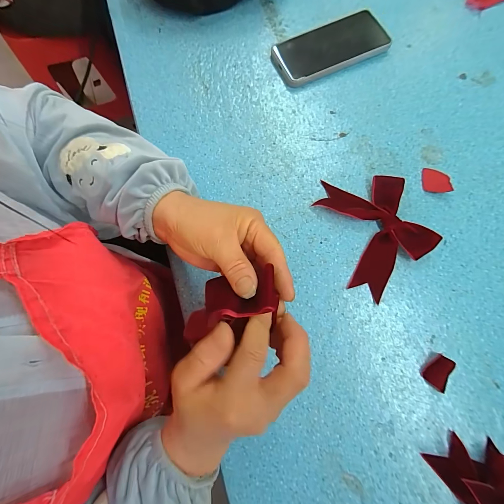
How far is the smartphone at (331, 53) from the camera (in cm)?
39.6
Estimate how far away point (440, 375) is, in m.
0.286
